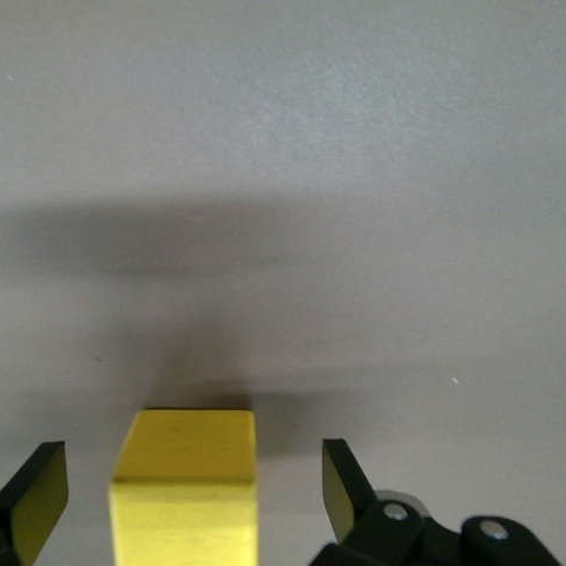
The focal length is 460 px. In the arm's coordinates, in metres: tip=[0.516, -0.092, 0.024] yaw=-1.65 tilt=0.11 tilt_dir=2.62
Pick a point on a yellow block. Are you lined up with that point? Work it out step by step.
Yellow block: at (183, 506)
Where the gripper would land: (194, 450)
Offset right in the picture ≈ -0.003 m
Offset up in the picture ≈ -0.012 m
Picture right, in the arm's axes = (cos(yaw), sin(yaw)) = (cos(-1.65), sin(-1.65)) = (-0.079, -0.997)
Picture up, in the arm's axes = (-sin(yaw), cos(yaw)) = (0.997, -0.079)
Move = offset right × picture right + offset up × picture up = -0.003 × (-0.079, -0.997) + (-0.012) × (0.997, -0.079) = (-0.012, 0.004) m
New position = tip + move = (0.516, -0.092) + (-0.012, 0.004) = (0.504, -0.088) m
Length of the move = √((-0.012)² + 0.004²) = 0.013 m
Lined up (within 0.02 m)? 0.013 < 0.02, so yes
